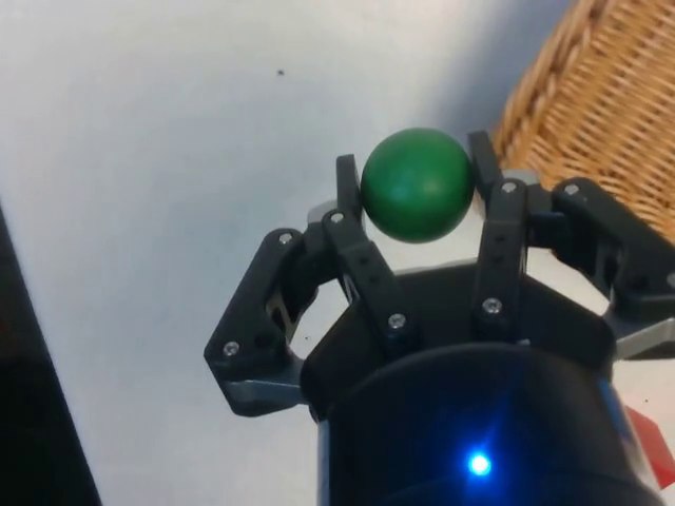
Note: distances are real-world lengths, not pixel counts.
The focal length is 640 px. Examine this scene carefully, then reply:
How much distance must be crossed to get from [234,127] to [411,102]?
3.85 inches

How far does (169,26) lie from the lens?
32.4cm

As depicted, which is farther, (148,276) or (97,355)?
(97,355)

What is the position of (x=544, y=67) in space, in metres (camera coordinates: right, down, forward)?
(0.086, -0.082, 0.270)

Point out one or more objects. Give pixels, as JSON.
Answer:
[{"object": "green ball", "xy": [418, 186]}]

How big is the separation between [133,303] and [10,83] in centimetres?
15.3

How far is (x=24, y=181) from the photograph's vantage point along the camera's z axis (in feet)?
1.237

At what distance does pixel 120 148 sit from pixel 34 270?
4.44 inches

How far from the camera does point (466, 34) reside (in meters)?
0.324

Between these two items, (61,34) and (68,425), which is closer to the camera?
(61,34)

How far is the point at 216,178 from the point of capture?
0.373 metres

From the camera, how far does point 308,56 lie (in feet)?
1.088

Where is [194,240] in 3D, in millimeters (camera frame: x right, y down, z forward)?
(-90, -14, 398)

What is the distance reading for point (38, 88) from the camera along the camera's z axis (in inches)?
13.56

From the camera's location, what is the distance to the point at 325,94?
1.126ft

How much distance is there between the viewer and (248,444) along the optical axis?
1.667ft

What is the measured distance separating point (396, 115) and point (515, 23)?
7.4 cm

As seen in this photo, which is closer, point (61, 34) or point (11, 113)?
point (61, 34)
